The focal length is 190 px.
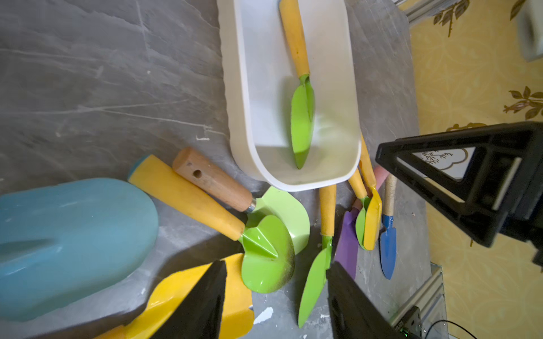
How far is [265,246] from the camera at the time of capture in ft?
0.639

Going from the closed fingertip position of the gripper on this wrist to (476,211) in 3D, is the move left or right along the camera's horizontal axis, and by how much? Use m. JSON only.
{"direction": "right", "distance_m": 0.117}

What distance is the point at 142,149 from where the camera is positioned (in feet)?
0.530

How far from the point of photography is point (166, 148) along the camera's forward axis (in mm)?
172

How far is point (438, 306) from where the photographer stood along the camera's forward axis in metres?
0.525

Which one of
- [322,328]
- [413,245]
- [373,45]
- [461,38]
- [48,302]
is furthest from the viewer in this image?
[461,38]

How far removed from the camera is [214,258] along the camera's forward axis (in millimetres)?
189

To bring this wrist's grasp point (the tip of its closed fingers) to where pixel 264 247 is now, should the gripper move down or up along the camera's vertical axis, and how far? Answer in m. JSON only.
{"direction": "down", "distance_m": 0.029}

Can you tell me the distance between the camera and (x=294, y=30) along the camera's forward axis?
23.8cm

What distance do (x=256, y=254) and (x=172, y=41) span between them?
0.689 ft

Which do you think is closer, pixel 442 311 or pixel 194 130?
pixel 194 130

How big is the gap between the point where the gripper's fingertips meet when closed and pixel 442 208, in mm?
117

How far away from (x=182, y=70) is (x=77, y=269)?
0.558 feet

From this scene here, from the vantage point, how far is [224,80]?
0.195 metres

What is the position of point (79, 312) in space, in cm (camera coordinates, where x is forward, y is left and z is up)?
(13.2, 13.5, -9.8)

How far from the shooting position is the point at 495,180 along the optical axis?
10.6cm

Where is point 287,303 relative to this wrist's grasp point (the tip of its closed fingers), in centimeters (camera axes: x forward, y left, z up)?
(14.1, -1.9, -11.3)

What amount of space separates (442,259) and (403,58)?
561 mm

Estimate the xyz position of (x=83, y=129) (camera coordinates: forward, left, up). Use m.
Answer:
(0.141, 0.141, 0.024)

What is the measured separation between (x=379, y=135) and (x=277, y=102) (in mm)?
275

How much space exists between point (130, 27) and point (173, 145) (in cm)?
9.9

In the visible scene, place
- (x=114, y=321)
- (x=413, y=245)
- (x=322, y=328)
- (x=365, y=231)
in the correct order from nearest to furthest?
(x=114, y=321), (x=322, y=328), (x=365, y=231), (x=413, y=245)

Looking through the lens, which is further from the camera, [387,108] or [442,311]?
[442,311]

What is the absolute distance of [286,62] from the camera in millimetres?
260

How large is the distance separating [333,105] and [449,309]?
710 millimetres

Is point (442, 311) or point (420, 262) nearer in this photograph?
point (420, 262)

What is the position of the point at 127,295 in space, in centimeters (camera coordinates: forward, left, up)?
(14.8, 11.3, -9.6)
